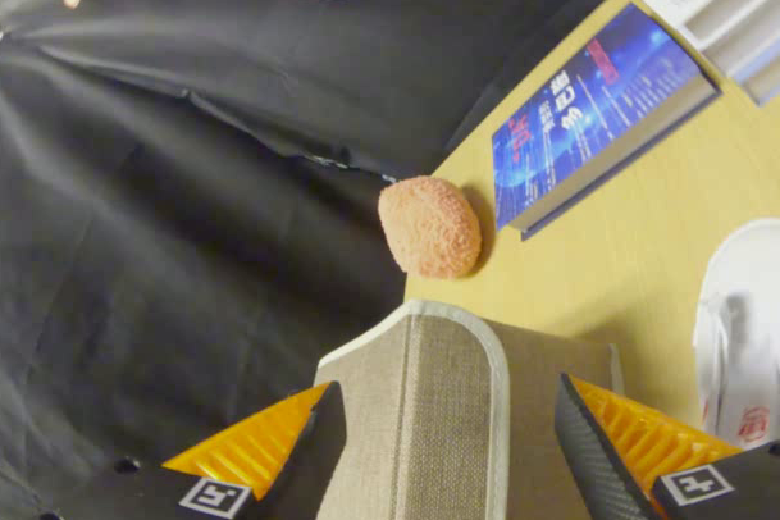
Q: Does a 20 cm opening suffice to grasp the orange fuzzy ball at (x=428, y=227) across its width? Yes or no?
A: Yes
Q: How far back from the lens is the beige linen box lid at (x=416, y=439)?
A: 16.3 cm
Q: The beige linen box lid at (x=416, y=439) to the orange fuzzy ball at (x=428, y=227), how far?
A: 34.1 cm
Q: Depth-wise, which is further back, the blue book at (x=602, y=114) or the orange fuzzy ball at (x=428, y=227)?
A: The orange fuzzy ball
